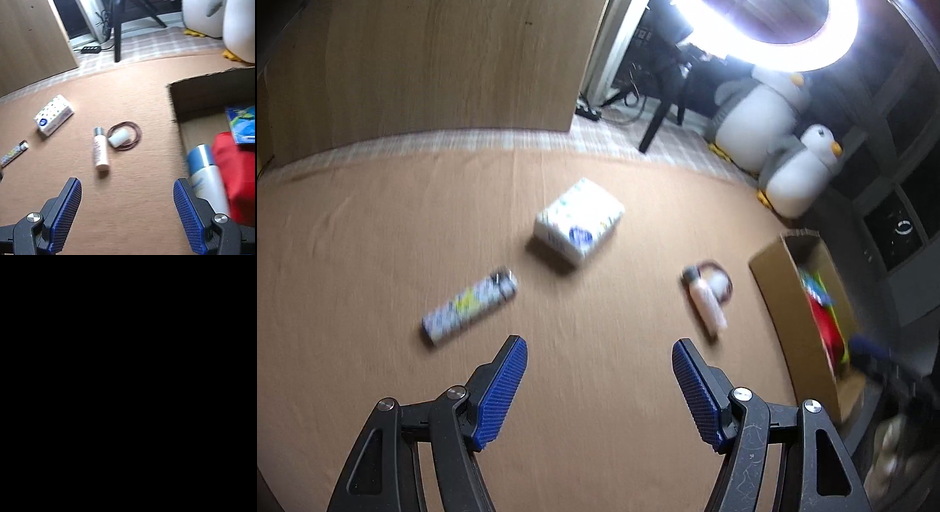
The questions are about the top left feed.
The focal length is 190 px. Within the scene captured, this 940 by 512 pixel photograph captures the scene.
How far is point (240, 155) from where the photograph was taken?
0.17 meters

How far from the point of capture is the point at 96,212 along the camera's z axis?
22.7 centimetres

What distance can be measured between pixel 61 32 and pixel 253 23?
1.342 feet

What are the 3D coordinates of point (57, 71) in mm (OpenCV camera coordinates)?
(-189, -154, 463)

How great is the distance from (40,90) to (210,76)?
1.341ft

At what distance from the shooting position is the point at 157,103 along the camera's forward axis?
304mm

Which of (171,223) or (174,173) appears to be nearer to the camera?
(171,223)

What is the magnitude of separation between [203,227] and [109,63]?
41.2 cm

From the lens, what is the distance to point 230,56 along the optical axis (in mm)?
312

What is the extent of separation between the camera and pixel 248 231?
0.06 meters

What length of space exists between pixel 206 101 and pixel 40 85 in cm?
42.4

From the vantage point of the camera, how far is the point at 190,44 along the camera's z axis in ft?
1.26

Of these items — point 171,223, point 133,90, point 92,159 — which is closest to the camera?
point 171,223

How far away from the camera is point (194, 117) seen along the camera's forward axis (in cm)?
25.9

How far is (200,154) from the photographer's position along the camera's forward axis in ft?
0.62

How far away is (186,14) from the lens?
372mm

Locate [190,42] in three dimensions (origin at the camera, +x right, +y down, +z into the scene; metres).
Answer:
(0.149, -0.202, 0.390)

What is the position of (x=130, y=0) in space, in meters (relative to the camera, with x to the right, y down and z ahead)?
(0.008, -0.311, 0.379)

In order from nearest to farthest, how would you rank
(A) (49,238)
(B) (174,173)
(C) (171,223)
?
(A) (49,238), (C) (171,223), (B) (174,173)

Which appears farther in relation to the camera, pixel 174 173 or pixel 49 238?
pixel 174 173

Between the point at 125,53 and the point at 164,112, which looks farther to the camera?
the point at 125,53

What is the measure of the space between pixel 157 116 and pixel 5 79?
0.49 metres

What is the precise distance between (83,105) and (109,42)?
0.24 m
